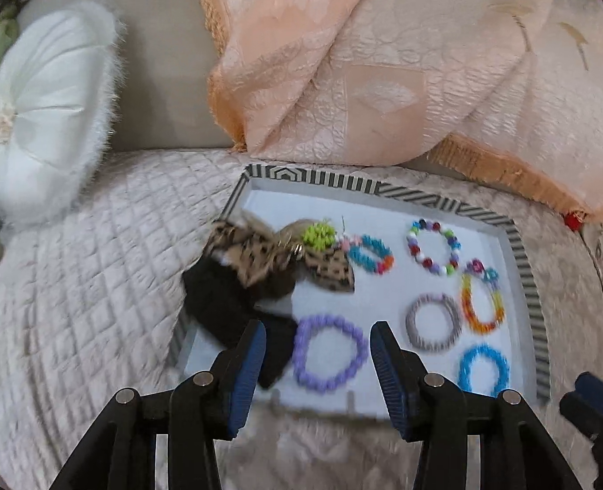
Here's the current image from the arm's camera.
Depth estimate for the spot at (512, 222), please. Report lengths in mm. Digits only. 262
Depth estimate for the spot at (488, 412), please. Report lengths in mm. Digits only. 56
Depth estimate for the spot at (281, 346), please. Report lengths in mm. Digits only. 175
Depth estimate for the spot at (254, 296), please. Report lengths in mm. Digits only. 197
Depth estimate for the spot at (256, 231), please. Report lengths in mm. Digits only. 182
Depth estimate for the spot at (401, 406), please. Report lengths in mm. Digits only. 67
